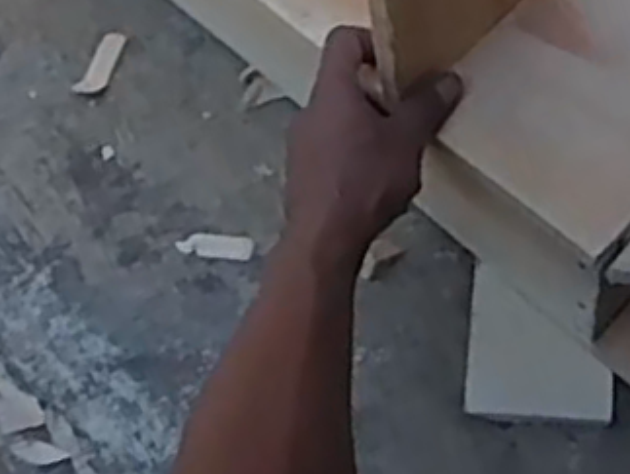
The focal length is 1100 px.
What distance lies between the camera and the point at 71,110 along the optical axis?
88.0 cm

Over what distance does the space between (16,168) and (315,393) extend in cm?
48.6

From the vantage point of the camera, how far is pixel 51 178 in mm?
858

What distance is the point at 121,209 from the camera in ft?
2.763

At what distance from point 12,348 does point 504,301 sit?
350 mm

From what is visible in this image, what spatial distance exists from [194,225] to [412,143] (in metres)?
0.278

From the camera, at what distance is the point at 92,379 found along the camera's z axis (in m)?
0.792

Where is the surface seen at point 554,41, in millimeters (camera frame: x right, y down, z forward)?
(139, -113, 634)

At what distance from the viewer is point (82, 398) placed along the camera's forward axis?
78.7 cm

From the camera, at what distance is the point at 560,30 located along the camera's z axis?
637 mm

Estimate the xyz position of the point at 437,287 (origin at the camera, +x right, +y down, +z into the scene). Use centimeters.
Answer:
(8.7, 3.6, 77.8)

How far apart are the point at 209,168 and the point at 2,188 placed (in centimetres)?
15.4

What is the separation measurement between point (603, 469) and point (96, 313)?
376 millimetres

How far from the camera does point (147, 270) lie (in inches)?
32.22

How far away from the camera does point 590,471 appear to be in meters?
0.718

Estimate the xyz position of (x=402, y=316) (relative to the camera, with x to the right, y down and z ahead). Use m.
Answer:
(0.062, 0.057, 0.775)

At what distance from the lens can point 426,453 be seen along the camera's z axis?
73.6 centimetres
